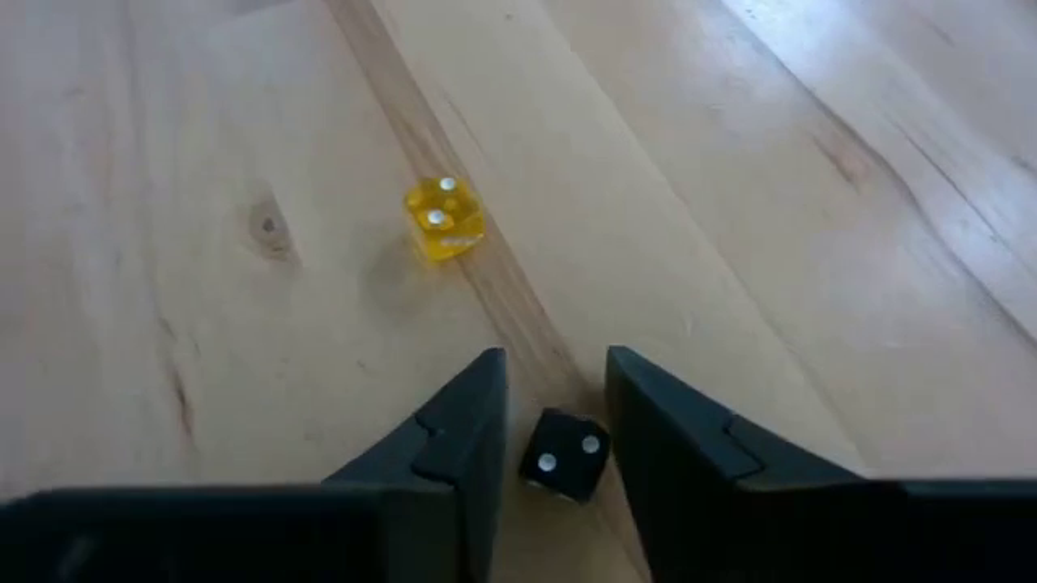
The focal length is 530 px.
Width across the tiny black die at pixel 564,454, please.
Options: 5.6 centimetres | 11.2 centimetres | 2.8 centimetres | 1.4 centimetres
1.4 centimetres

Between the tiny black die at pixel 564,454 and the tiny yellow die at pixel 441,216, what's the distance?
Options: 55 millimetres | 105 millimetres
55 millimetres

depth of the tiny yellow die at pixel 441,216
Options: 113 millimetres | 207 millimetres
113 millimetres

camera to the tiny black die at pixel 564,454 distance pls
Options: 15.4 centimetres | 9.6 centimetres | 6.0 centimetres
9.6 centimetres

